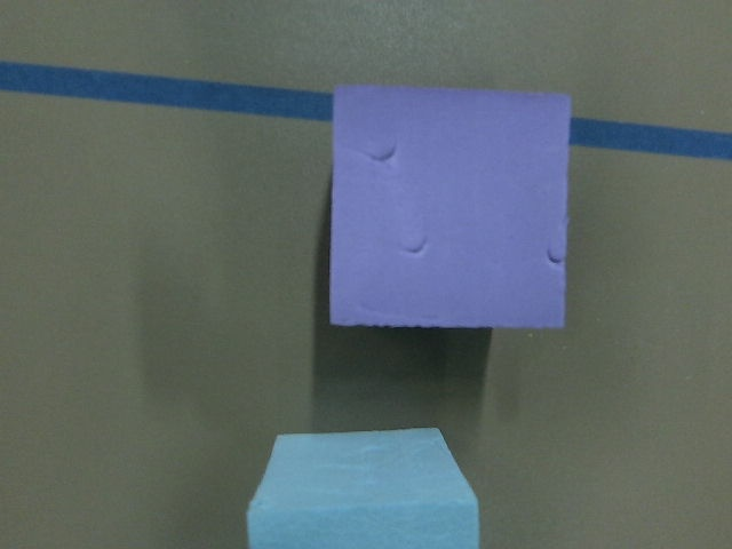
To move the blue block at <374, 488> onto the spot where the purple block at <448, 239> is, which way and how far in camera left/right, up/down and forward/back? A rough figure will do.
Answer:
Right: 2 cm, up: 8 cm and forward: 0 cm.
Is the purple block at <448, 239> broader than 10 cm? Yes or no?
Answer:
No.
